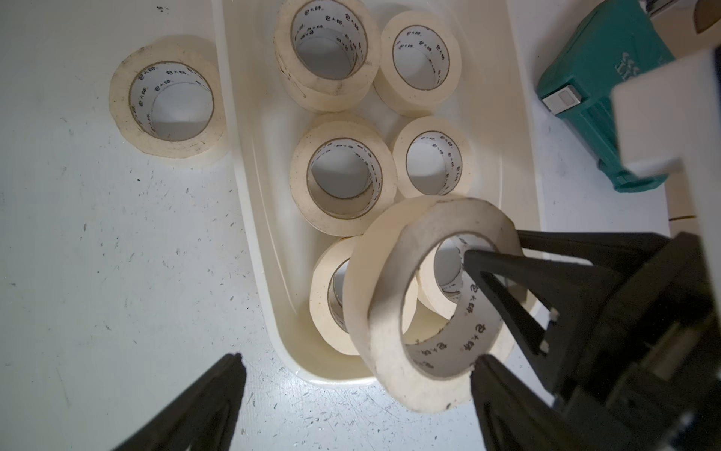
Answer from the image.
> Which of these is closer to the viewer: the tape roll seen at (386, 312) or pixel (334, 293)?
The tape roll seen at (386, 312)
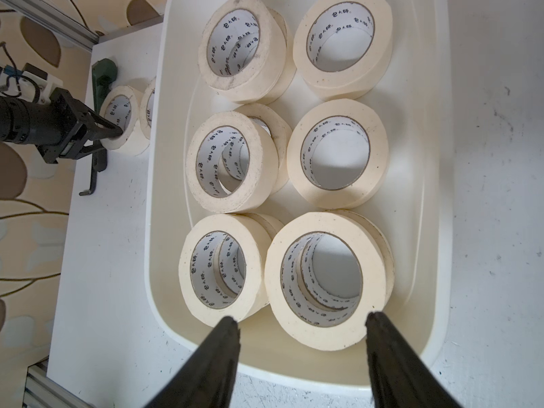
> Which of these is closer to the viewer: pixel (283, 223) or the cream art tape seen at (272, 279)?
The cream art tape seen at (272, 279)
